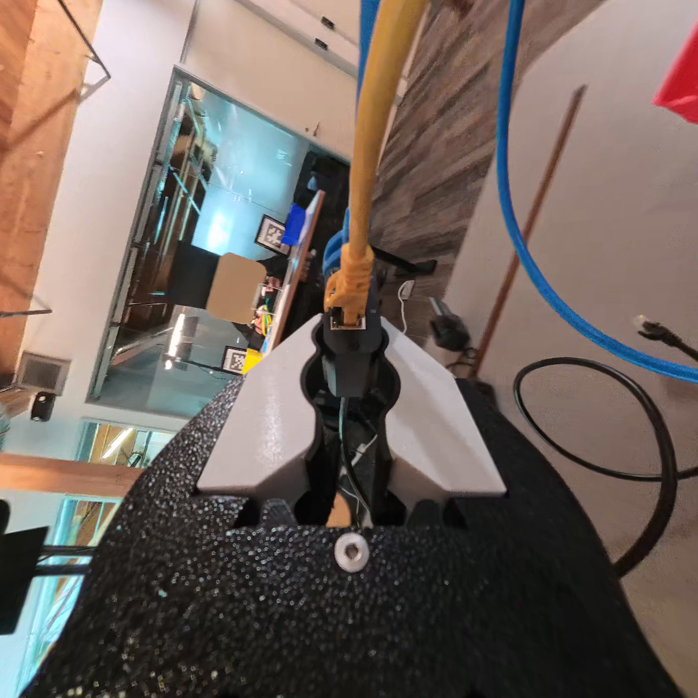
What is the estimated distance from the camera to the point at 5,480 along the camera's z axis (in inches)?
82.18

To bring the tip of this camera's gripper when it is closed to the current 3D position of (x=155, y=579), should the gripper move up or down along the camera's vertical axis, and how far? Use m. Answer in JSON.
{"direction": "down", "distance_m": 0.053}

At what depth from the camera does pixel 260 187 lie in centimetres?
353.1

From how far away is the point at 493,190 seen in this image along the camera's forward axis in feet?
2.04

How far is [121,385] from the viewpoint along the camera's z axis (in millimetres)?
3482

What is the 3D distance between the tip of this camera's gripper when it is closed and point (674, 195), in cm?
43.9

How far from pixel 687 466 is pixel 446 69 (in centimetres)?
368.0

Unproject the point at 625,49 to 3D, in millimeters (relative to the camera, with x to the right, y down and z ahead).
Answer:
(412, -446, 437)

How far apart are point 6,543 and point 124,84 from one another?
418.0 centimetres

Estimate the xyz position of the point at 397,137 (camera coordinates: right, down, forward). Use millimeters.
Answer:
(580, -2546, 3526)

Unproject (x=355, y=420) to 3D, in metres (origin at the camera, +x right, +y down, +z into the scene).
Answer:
(0.047, 0.529, 2.159)

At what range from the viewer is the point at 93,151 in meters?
2.93

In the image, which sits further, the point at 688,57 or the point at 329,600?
the point at 688,57

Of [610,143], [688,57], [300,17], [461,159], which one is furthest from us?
[300,17]

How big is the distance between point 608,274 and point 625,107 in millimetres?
257

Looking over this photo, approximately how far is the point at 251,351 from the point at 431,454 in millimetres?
2022

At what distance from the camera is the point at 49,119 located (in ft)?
8.94

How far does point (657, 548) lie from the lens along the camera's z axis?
26.8 centimetres

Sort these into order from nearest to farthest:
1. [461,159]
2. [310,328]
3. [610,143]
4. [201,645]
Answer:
1. [201,645]
2. [310,328]
3. [610,143]
4. [461,159]

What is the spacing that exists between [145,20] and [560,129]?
4.41 meters

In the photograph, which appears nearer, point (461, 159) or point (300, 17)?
point (461, 159)

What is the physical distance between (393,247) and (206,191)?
232.3cm

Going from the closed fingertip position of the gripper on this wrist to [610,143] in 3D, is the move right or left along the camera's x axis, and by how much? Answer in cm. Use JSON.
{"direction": "right", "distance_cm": 37.2}

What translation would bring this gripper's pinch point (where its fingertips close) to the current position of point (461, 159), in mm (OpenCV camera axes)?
(781, -1299, 1882)

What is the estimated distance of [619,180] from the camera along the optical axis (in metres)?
0.39

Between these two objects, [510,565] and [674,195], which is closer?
[510,565]

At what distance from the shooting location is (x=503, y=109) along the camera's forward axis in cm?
19.9
